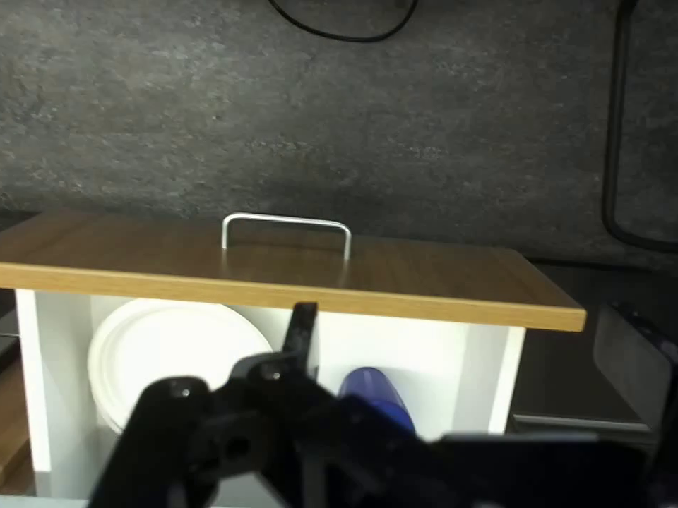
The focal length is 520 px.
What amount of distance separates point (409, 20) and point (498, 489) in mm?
1160

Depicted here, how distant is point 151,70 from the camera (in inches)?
44.95

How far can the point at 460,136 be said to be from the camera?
3.822 ft

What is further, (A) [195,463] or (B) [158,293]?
(B) [158,293]

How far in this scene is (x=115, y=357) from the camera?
19.48 inches

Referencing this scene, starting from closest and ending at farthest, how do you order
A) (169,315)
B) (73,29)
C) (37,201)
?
(169,315) < (73,29) < (37,201)

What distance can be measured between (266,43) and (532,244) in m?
0.760

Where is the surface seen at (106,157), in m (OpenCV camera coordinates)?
(-0.531, -0.221, 1.206)

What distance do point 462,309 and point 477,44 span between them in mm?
914

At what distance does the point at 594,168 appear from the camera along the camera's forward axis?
118.3 centimetres

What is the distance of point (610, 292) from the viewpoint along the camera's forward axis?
1023 millimetres

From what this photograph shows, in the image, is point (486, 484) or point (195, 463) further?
point (195, 463)

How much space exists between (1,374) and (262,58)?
807 mm

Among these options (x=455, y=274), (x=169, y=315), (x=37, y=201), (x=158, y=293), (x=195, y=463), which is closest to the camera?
(x=195, y=463)

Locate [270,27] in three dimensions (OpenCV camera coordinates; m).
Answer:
(-0.145, -0.482, 1.107)

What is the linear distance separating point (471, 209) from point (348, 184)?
0.294m

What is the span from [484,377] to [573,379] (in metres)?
0.253

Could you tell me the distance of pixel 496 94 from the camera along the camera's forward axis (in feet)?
3.741

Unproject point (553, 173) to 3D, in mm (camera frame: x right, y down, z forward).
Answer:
(496, -187, 1185)

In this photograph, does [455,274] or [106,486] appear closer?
[106,486]

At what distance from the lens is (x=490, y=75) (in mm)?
1130

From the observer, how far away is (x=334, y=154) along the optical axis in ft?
3.876

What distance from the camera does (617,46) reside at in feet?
3.611
